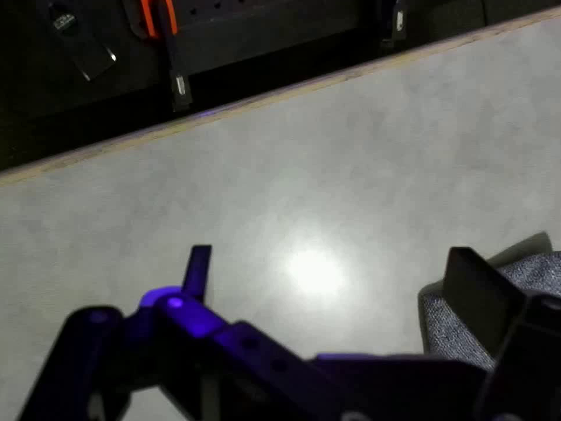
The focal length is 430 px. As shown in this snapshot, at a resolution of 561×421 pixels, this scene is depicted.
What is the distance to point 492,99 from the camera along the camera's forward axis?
53.4 centimetres

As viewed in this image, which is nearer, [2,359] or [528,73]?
[2,359]

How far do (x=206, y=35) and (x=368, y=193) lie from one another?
0.247 meters

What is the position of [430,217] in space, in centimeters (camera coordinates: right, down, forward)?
(18.1, 0.9, 53.4)

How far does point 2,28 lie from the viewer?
1.254 feet

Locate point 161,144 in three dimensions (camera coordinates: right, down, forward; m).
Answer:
(-0.120, -0.067, 0.424)

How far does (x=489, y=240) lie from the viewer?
0.567 meters

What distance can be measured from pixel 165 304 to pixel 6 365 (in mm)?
412

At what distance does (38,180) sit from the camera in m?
0.396

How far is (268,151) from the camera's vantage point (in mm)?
459

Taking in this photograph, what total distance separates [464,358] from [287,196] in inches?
12.19

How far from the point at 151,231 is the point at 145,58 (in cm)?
17.6

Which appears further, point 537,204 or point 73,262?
point 537,204

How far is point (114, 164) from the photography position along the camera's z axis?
414mm

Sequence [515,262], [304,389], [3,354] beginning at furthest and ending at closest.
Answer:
[515,262] → [3,354] → [304,389]

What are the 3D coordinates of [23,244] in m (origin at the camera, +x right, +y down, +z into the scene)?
(-0.250, 0.033, 0.401)

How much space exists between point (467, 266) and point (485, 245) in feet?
1.512

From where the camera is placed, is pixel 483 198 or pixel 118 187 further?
pixel 483 198

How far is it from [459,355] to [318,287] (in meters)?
0.205

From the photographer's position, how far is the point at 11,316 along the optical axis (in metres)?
0.409

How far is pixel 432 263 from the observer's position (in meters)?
0.545

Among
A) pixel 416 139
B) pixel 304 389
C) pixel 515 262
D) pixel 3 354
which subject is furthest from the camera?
pixel 515 262

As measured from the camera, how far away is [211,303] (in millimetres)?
464
